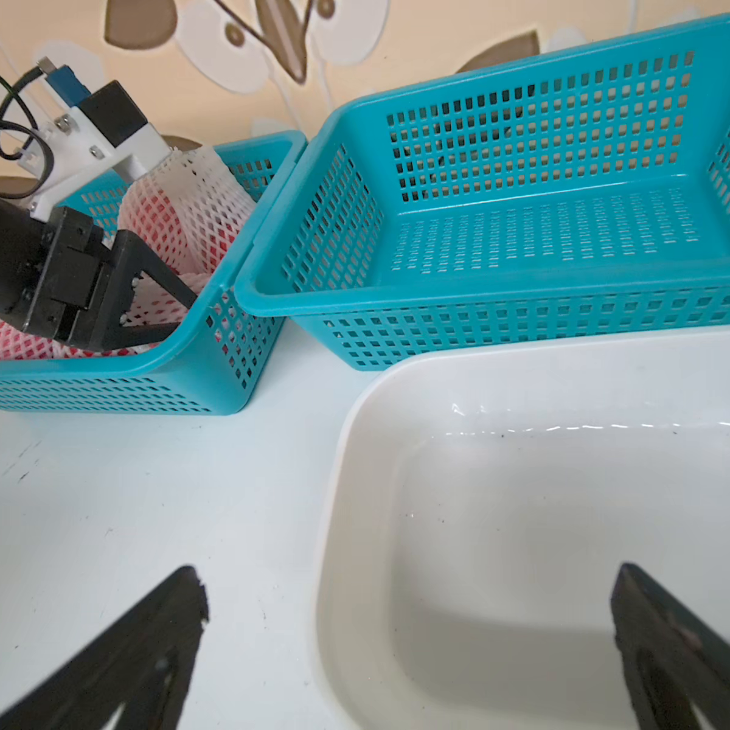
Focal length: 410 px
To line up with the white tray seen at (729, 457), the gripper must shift right.
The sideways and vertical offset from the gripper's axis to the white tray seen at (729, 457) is 6.9 inches to the right and 2.1 inches down.
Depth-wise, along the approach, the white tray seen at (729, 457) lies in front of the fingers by 4.4 inches.
